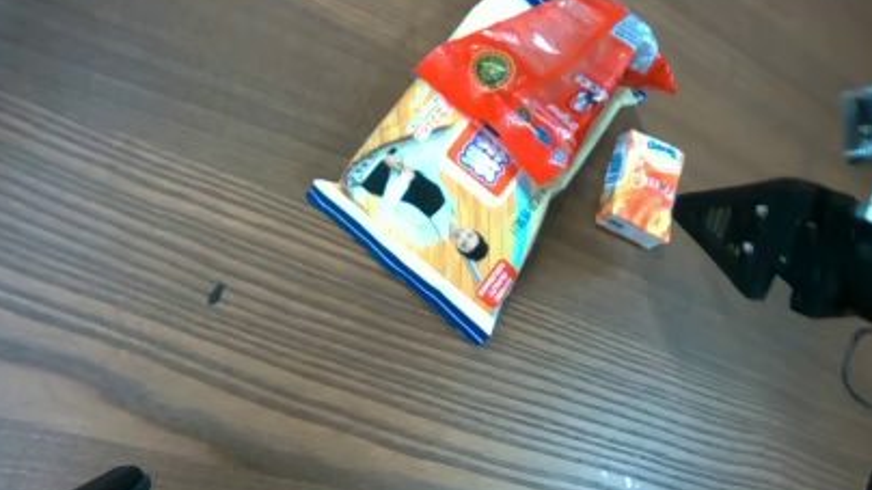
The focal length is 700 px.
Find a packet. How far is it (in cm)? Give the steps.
Position in the image: (532, 74)
Opposite edges: (484, 121), (633, 13)
Apparent size = sqrt((633 - 484)^2 + (121 - 13)^2) = 184 px
Real size: about 12.0 cm
Depth = focal length * real size / apparent size = 700 * 12.0 / 184 = 45.7 cm
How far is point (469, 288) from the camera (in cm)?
41.7
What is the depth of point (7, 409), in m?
0.330
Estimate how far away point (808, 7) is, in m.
0.663
